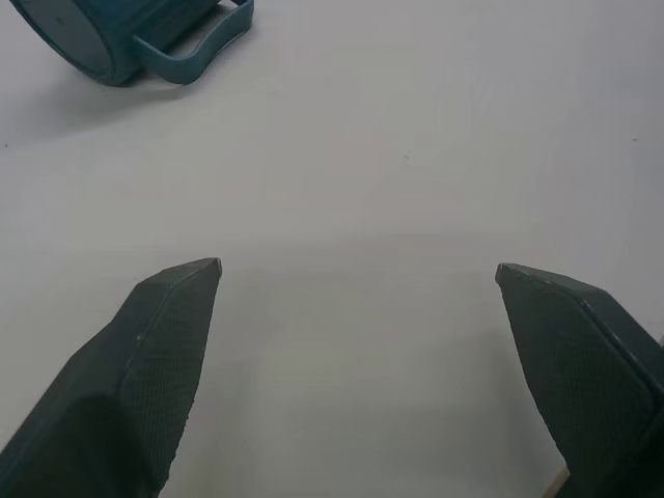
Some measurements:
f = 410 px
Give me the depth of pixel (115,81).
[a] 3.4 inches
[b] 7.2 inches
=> b
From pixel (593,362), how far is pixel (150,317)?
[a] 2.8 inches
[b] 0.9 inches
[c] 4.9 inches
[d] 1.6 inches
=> a
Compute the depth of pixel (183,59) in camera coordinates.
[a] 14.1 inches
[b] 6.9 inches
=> b
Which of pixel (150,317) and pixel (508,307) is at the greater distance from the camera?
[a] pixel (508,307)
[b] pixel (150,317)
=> a
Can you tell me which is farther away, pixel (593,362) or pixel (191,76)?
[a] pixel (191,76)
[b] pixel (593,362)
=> a
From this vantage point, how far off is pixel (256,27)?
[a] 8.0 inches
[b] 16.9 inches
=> a
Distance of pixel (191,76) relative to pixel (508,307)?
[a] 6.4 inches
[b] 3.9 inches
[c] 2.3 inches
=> a
